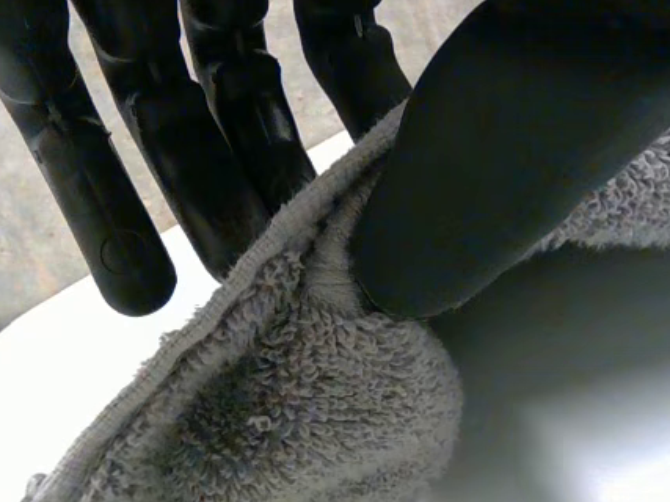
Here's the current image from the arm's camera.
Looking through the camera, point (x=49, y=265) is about 63 cm away.
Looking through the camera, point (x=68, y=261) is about 63 cm away.
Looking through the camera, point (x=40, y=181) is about 61 cm away.
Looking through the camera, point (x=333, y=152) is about 63 cm away.
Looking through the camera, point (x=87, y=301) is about 57 cm away.
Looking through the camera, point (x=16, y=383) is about 47 cm away.
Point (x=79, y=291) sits 60 cm from the camera.
